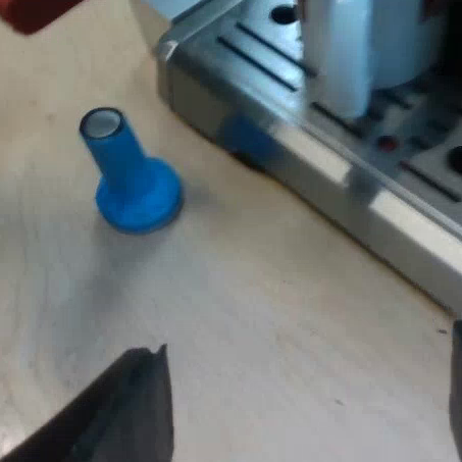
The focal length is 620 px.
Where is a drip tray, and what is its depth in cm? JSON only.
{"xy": [418, 241], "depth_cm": 29.1}
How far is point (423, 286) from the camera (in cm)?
30.8
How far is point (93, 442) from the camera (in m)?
0.079
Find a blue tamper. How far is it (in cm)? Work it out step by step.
Location: (127, 174)
Endpoints: (80, 129), (167, 224)
Span in pixels = √((167 - 80)² + (224 - 129)²) = 129 px
Physical span ≈ 7.3 cm
Depth = focal length × physical span / span in pixels = 620 × 7.3 / 129 = 35.1 cm
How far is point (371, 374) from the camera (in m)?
0.310
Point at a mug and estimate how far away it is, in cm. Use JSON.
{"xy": [362, 37], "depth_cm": 26.0}
